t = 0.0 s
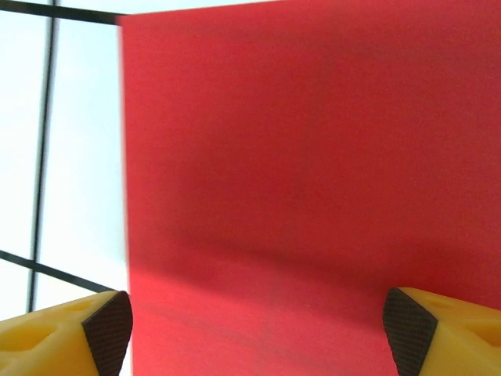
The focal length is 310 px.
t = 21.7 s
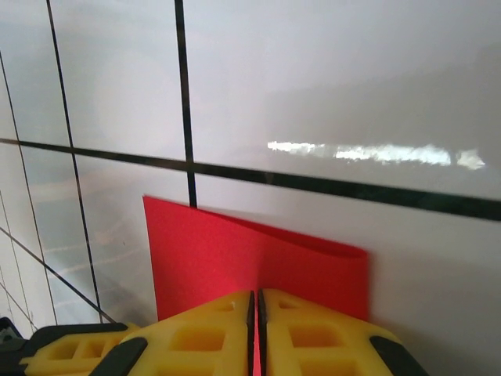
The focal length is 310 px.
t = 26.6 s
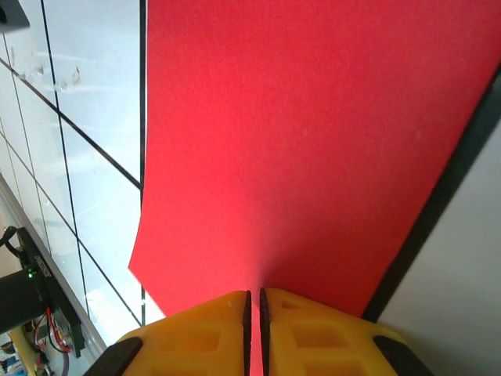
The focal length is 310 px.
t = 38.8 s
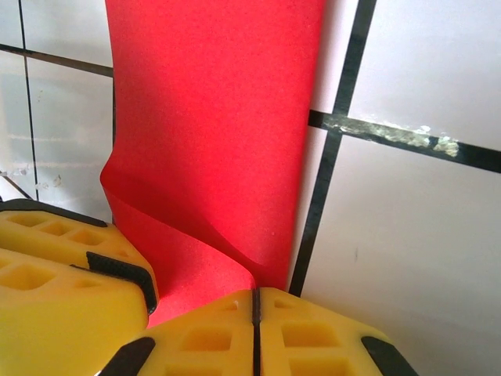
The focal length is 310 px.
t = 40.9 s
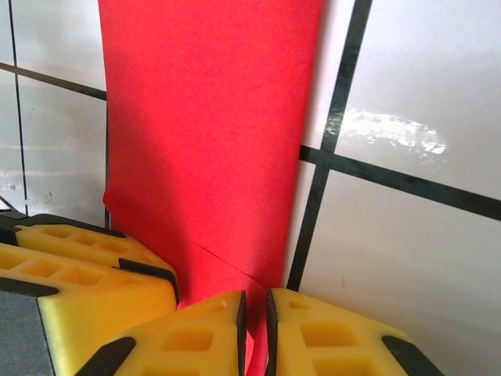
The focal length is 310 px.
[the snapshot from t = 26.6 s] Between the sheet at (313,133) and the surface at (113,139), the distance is 10.7 centimetres.
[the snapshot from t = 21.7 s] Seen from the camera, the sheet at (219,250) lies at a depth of 10.3 centimetres.
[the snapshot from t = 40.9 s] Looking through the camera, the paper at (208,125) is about 9.9 centimetres away.
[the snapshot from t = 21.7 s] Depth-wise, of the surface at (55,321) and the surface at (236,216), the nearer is the surface at (236,216).
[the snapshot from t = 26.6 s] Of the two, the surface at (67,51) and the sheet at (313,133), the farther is the surface at (67,51).
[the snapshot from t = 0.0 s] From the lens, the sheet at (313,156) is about 9.5 centimetres away.
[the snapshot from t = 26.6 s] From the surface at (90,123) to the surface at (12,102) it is 17.9 centimetres.
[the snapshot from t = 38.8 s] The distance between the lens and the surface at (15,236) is 9.9 centimetres.
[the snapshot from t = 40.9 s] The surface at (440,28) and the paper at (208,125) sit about 6.5 centimetres from each other.
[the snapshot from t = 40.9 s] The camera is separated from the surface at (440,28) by 6.1 centimetres.
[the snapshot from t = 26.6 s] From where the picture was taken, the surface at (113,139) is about 14.2 centimetres away.
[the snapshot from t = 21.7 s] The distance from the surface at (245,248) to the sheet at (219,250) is 1.2 centimetres.
